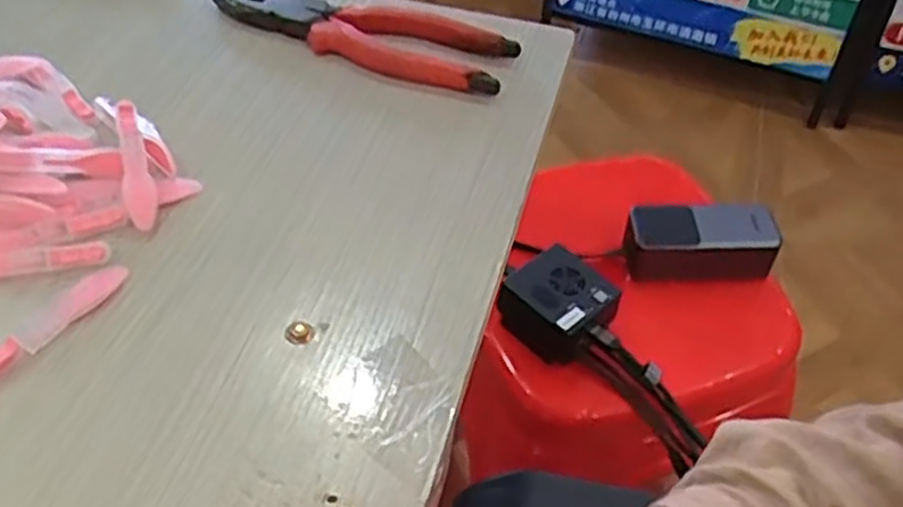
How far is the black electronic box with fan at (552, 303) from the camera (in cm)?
67.7
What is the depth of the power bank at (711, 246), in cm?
72.4
